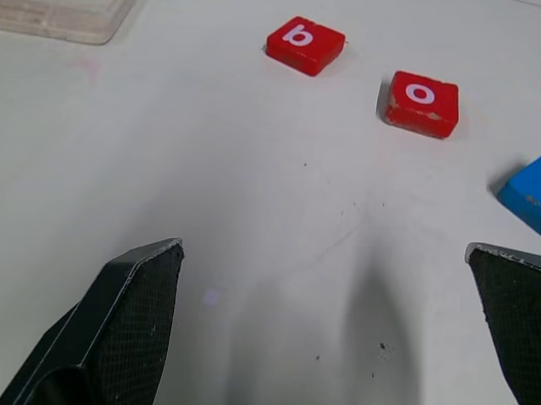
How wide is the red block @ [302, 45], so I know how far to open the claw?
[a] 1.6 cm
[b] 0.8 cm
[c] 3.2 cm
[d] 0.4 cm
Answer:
[c] 3.2 cm
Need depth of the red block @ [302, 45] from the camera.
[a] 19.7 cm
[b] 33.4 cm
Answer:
[a] 19.7 cm
